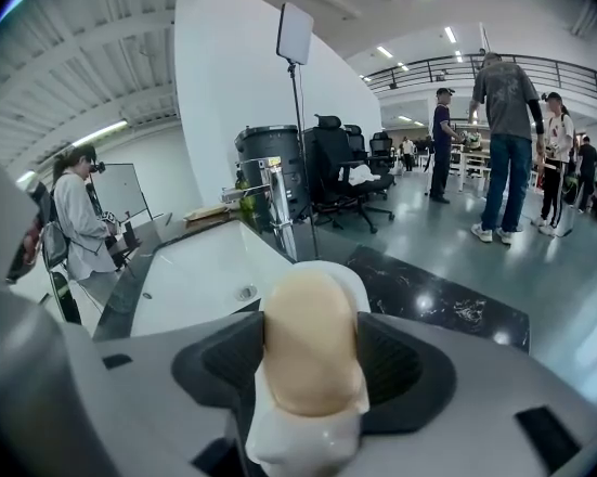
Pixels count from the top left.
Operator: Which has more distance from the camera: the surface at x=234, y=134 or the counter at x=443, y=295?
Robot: The farther one is the surface at x=234, y=134.
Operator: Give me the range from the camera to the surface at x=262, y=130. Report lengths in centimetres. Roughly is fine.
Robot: Somewhere near 124 cm.
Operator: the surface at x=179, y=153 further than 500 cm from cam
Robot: no
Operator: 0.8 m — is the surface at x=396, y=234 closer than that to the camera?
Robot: no
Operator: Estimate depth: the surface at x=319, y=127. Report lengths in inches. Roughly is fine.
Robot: It's roughly 59 in from the lens.
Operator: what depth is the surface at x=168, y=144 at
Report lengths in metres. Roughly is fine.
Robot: 3.09 m.
